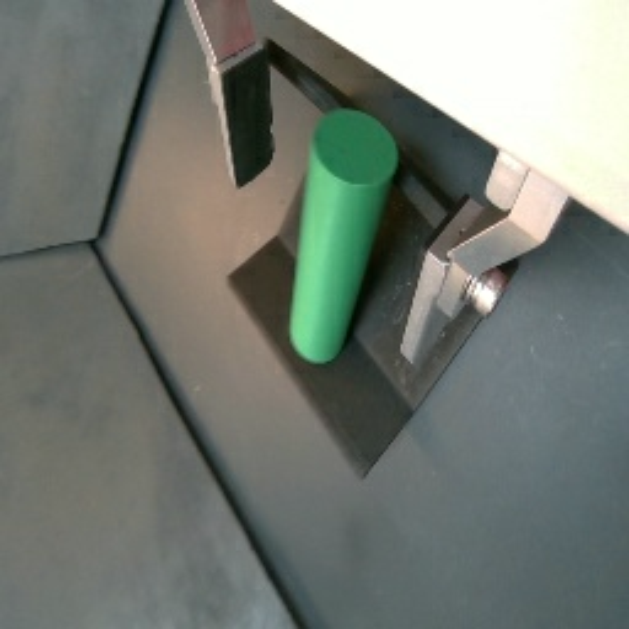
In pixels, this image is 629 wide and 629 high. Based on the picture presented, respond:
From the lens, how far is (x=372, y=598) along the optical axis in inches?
9.48

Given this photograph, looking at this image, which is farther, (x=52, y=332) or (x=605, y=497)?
(x=52, y=332)

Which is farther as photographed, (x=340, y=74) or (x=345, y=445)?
(x=340, y=74)

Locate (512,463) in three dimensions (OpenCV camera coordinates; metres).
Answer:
(0.103, 0.056, 0.191)

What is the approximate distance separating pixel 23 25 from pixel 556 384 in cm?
40.3

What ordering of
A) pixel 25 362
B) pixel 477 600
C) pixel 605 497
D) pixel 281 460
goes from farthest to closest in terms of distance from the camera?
1. pixel 25 362
2. pixel 281 460
3. pixel 477 600
4. pixel 605 497

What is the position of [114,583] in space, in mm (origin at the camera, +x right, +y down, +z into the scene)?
(-139, 146, 274)

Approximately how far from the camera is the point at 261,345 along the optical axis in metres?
0.27

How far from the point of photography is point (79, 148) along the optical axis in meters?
0.33

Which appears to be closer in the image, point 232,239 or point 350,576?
point 350,576

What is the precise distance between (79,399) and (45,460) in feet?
0.14

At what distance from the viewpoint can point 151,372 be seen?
1.085 ft

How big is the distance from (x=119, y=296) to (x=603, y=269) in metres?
0.37

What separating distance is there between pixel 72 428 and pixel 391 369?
265 mm

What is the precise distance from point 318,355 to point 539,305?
0.359 ft

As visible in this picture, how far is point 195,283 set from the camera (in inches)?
12.10

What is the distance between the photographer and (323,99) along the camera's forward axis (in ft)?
0.55

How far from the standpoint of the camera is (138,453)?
0.31 meters

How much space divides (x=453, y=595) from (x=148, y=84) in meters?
0.35

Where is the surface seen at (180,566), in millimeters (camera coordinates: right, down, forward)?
(-92, 138, 277)

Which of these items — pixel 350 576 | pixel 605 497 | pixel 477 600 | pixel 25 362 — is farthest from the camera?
pixel 25 362

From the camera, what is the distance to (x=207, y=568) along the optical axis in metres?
0.28

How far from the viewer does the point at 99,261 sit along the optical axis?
375mm
